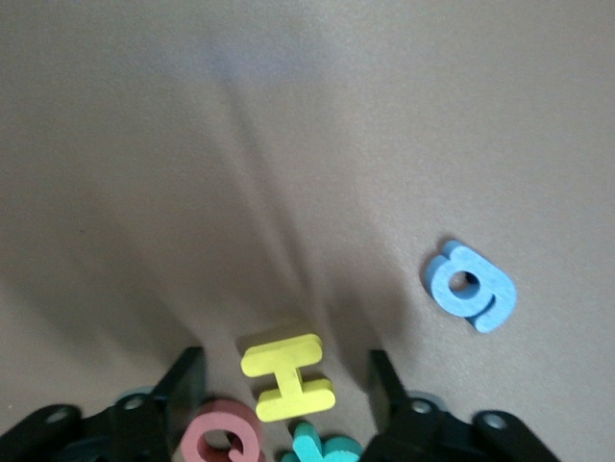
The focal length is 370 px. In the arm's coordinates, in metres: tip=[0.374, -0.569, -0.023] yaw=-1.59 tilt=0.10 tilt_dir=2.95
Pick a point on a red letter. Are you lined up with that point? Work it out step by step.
Red letter: at (224, 438)
Where the gripper would land: (287, 376)
Gap right in the image ≈ -0.027 m
Gap up in the image ≈ -0.022 m
Image right, in the arm's axes = (cos(yaw), sin(yaw)) = (cos(-1.59), sin(-1.59)) = (-0.019, -1.000)
Image up, in the arm's axes = (-sin(yaw), cos(yaw)) = (1.000, -0.019)
Move = gap right * image right + gap up * image up = -0.027 * (-0.019, -1.000) + (-0.022) * (1.000, -0.019) = (-0.021, 0.027) m
New position = tip + move = (0.374, -0.569) + (-0.021, 0.027) = (0.353, -0.542) m
Length of the move = sqrt((-0.021)^2 + 0.027^2) = 0.034 m
Lined up (within 0.02 m)? 0.034 >= 0.02, so no
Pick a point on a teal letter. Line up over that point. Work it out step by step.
Teal letter: at (321, 449)
Where the gripper would land: (287, 376)
Gap right in the image ≈ 0.014 m
Gap up in the image ≈ -0.023 m
Image right, in the arm's axes = (cos(yaw), sin(yaw)) = (cos(-1.59), sin(-1.59)) = (-0.019, -1.000)
Image up, in the arm's axes = (-sin(yaw), cos(yaw)) = (1.000, -0.019)
Move = gap right * image right + gap up * image up = 0.014 * (-0.019, -1.000) + (-0.023) * (1.000, -0.019) = (-0.023, -0.014) m
New position = tip + move = (0.374, -0.569) + (-0.023, -0.014) = (0.351, -0.583) m
Length of the move = sqrt((-0.023)^2 + (-0.014)^2) = 0.027 m
Lined up to begin with (within 0.02 m)? 0.027 >= 0.02, so no
